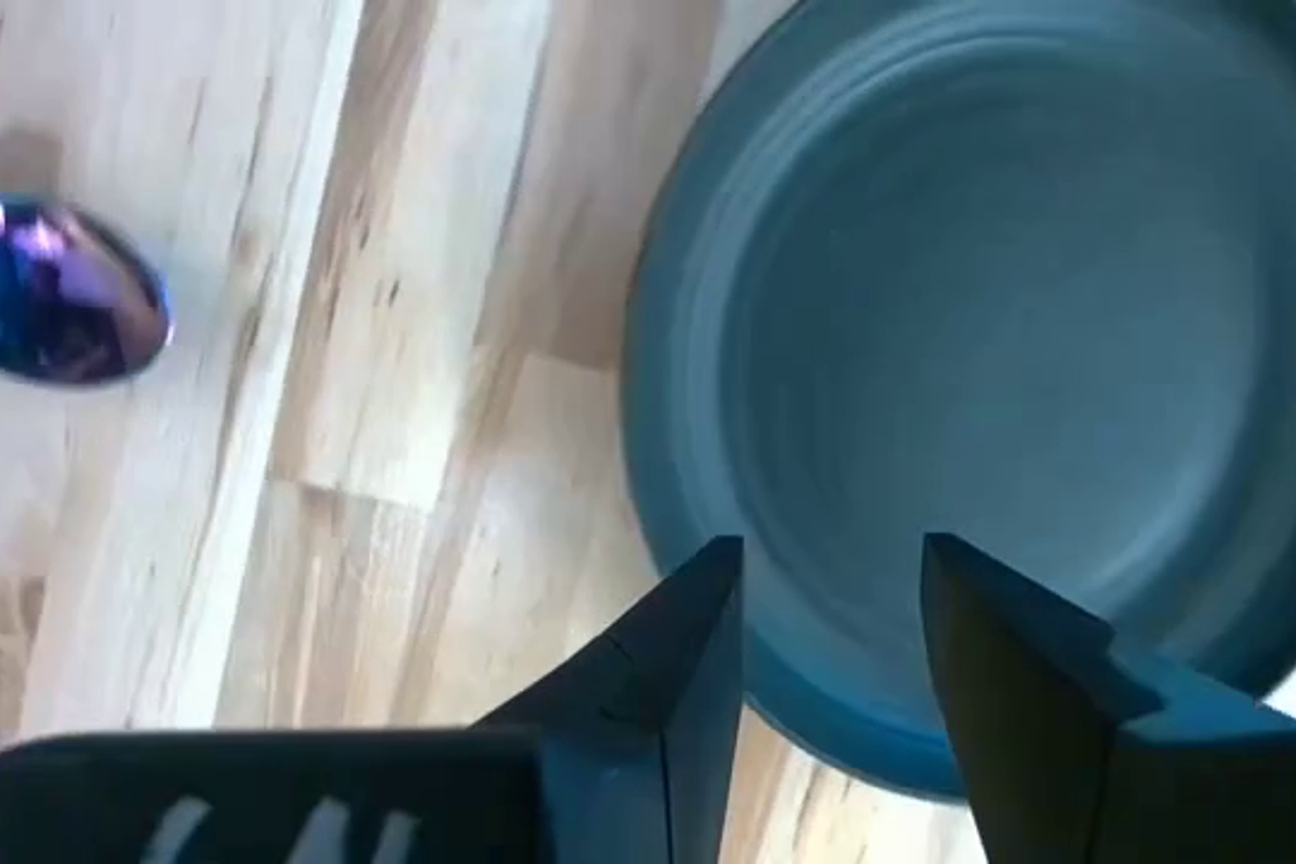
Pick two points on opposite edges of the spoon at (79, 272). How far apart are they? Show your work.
True size ≈ 4.0 cm
Endpoints: (79, 212), (79, 385)
Size in the image = 385 - 212 = 173 px
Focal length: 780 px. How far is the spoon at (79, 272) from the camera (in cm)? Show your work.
Distance = focal length * true size / size in the image = 780 * 4.0 / 173 = 18.0 cm
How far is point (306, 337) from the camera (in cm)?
20.6
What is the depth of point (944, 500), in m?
0.25
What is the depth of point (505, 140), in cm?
21.0
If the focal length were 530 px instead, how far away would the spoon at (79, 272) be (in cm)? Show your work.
Distance = focal length * true size / size in the image = 530 * 4.0 / 173 = 12.3 cm
